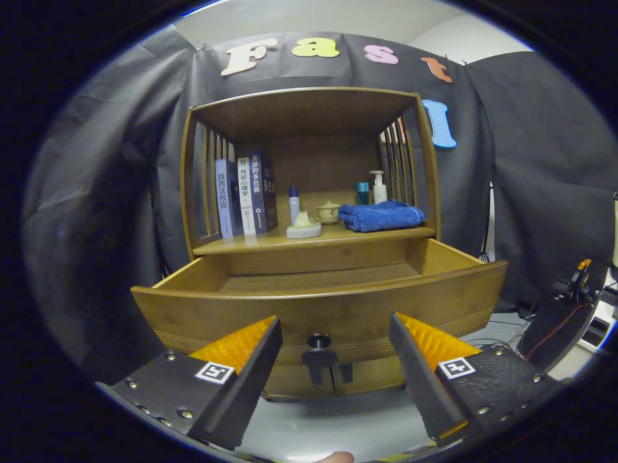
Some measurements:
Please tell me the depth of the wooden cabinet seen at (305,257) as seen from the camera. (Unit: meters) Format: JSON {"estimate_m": 0.53}
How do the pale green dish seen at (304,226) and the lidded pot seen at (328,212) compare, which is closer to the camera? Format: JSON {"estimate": "pale green dish"}
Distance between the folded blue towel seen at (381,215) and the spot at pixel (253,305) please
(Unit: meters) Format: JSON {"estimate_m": 0.35}
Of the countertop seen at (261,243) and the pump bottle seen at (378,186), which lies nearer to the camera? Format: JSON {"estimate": "countertop"}
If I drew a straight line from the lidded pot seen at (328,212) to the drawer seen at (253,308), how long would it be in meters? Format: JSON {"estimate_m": 0.47}
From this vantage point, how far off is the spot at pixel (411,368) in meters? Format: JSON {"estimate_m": 0.08}
